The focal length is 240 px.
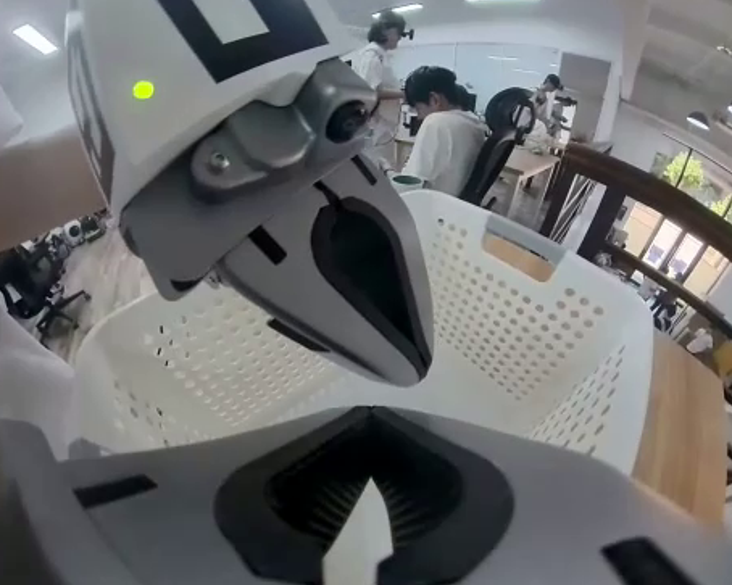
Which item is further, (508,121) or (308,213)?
(508,121)

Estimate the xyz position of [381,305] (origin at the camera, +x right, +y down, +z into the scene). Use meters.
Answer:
(0.008, 0.007, 0.129)

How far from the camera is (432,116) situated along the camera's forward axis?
2.541 ft

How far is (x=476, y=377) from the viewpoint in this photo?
0.306m

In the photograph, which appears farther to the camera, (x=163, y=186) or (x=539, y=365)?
(x=539, y=365)

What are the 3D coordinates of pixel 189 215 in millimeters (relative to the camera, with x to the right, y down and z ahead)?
(-81, -35, 96)

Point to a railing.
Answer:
(719, 252)

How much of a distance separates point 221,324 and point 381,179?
0.165m

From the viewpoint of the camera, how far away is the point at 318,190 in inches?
4.19

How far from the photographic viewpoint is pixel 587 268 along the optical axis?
16.3 centimetres

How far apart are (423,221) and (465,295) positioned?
0.101 meters

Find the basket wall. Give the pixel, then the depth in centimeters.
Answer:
(534, 313), 21.5 centimeters

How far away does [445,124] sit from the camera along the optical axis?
2.449ft

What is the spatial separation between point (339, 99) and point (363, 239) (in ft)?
0.222

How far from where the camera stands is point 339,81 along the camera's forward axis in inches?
3.42

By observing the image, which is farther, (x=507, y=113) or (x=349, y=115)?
(x=507, y=113)

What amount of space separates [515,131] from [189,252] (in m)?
1.028

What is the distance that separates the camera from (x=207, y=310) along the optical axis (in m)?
0.169

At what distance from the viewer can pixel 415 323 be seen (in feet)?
0.418
